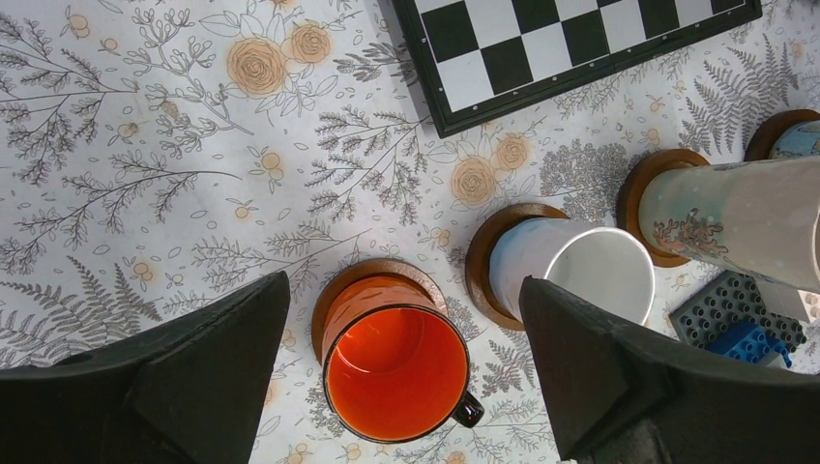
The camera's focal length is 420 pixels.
The left/right gap between the gripper fingers and the orange cup seen at 394,347 measures 12 millimetres to the left.
Ignoring sideways offset, the white cup seen at 590,258 is ahead of the fingertips along the approach axis by 115 millimetres.
Compared with the fingertips, the white cup seen at 590,258 sits off to the side by 142 millimetres to the right.
Ignoring sideways offset, the orange cup seen at 394,347 is ahead of the fingertips along the approach axis by 61 millimetres.
